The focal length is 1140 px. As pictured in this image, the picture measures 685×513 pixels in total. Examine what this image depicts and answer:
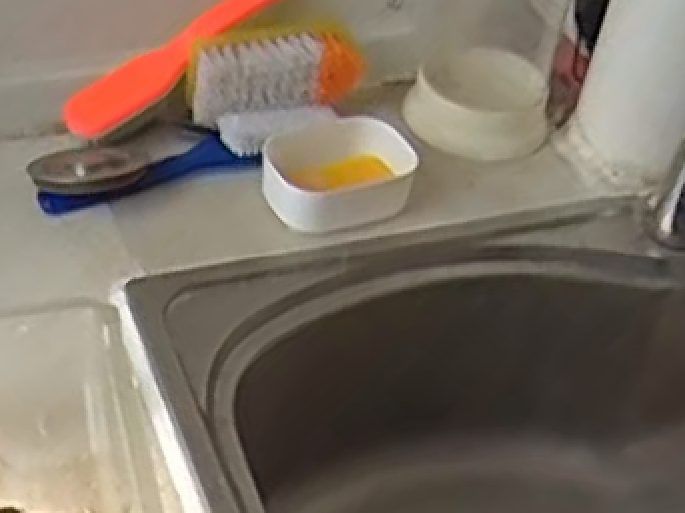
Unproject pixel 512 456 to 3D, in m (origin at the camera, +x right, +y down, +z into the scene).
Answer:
(0.122, 0.145, 0.855)

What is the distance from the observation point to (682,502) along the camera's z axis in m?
0.862

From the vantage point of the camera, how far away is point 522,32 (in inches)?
34.85

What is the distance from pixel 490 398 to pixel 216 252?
23.3cm

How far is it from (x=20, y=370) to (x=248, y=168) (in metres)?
0.240

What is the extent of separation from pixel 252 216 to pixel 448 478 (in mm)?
237

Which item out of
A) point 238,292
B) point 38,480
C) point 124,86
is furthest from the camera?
point 124,86

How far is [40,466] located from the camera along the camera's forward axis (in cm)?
60.5

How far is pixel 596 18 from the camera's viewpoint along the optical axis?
87.5cm

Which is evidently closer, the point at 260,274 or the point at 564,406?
the point at 260,274

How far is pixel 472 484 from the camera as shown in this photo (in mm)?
842

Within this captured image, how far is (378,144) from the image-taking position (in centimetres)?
82.2

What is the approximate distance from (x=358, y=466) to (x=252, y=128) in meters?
0.250

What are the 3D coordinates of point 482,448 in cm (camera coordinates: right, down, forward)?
(10.0, 13.8, 85.0)

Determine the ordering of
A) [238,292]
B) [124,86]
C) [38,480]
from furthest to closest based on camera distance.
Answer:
[124,86]
[238,292]
[38,480]

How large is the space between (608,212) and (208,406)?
0.346 metres

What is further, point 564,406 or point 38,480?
point 564,406

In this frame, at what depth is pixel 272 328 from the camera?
2.412 feet

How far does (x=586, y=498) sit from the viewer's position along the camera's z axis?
85.8 centimetres

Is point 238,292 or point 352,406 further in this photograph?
point 352,406

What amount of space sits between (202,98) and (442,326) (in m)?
0.233

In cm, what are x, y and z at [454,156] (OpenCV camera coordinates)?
(8.4, -7.6, 88.0)

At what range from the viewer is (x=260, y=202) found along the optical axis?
2.579 feet
